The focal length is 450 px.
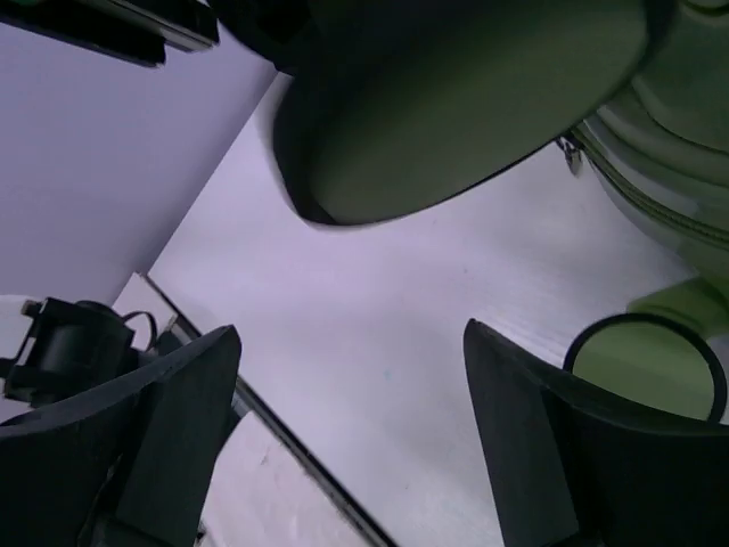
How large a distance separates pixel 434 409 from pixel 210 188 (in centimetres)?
43.6

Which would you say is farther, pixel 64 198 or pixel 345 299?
pixel 64 198

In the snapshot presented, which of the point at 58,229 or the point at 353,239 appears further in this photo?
the point at 58,229

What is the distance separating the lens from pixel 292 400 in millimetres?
323

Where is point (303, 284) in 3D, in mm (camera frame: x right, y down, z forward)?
(-48, 5, 375)

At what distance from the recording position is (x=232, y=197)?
0.52 m

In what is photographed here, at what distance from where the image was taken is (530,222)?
0.27 m

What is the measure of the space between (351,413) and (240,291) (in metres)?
0.19

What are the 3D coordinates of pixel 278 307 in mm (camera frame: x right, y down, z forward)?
(-69, 24, 381)

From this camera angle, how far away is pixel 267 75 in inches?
28.18

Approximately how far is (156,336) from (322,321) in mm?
237

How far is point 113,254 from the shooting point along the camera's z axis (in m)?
0.65

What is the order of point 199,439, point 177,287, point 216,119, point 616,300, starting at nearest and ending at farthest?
point 199,439 → point 616,300 → point 177,287 → point 216,119

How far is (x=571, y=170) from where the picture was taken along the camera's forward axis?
0.27 meters

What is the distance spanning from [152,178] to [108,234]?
0.10 m

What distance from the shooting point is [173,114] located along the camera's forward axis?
0.65 m

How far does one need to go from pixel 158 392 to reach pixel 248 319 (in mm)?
307

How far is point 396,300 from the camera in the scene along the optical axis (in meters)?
0.31

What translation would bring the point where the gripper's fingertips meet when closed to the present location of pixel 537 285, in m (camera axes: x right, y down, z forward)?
(0.103, -0.015, 0.104)

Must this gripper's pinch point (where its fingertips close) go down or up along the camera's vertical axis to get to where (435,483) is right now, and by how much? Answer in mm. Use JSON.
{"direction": "down", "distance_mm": 88}

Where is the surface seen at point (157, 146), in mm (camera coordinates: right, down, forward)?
(-290, -188, 647)

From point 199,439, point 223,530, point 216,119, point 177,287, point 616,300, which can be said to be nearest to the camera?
point 199,439

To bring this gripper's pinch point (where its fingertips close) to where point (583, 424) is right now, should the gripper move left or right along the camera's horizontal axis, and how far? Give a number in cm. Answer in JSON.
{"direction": "right", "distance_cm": 4.0}

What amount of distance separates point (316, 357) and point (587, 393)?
255 mm

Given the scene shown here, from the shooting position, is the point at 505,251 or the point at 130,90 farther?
the point at 130,90

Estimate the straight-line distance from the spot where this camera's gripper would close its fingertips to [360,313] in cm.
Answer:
17.4

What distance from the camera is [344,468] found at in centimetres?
27.2
